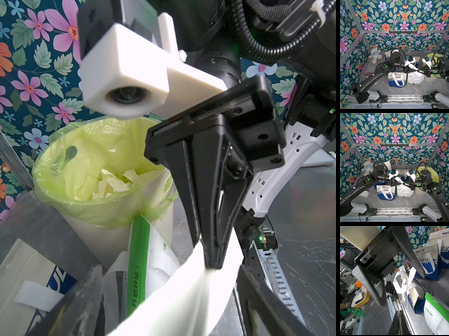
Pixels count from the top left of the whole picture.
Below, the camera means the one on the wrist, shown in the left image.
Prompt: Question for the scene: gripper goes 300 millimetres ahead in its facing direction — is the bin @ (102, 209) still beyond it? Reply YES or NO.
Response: NO.

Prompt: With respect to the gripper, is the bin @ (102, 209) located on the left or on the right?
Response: Left.

